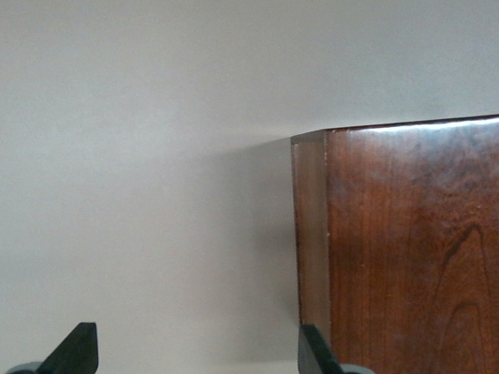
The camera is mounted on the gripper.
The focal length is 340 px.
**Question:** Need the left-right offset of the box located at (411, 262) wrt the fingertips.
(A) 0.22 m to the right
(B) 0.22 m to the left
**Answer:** (A) 0.22 m to the right

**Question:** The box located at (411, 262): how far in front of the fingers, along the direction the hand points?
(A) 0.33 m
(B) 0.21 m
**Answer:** (B) 0.21 m

